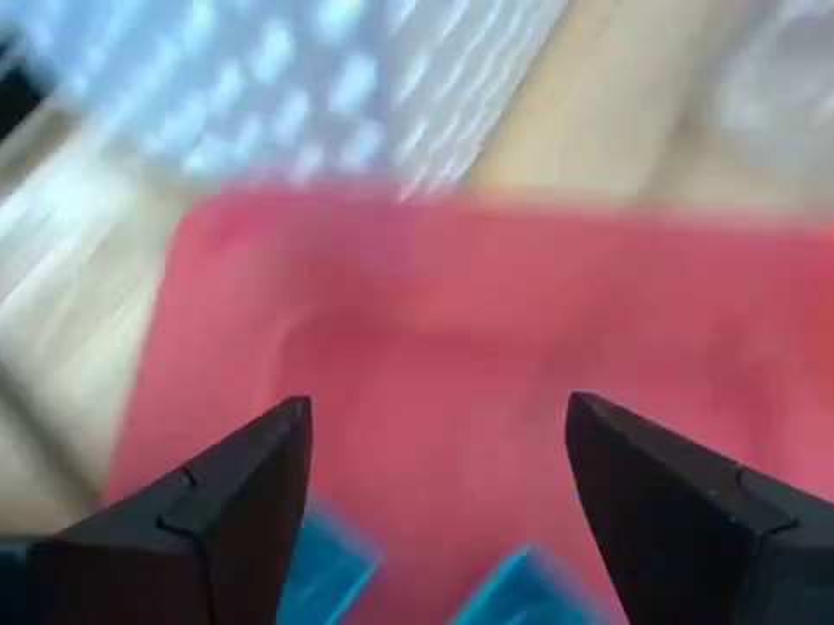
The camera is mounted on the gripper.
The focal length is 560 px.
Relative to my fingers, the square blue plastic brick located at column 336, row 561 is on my left.
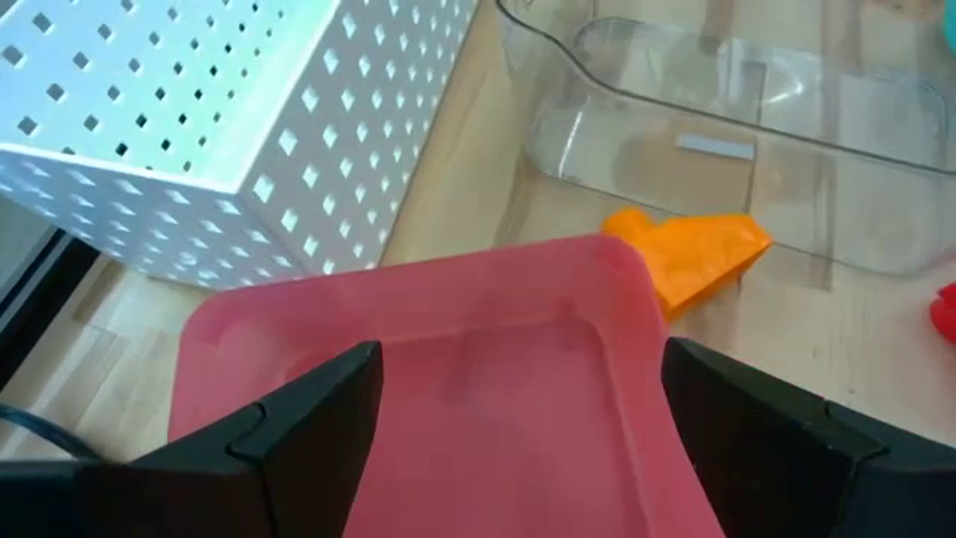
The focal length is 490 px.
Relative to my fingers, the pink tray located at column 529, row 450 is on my right.
